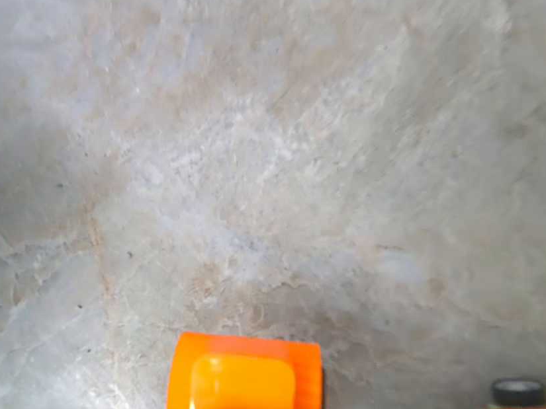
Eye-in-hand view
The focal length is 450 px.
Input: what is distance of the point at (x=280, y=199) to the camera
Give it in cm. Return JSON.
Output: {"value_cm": 14}
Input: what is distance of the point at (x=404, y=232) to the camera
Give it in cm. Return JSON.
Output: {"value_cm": 14}
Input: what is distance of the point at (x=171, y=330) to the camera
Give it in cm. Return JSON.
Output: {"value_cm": 13}
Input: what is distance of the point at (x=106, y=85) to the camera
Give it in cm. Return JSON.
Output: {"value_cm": 15}
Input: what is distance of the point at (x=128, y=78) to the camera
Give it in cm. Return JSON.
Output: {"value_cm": 15}
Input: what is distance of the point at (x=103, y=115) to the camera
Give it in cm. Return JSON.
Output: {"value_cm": 14}
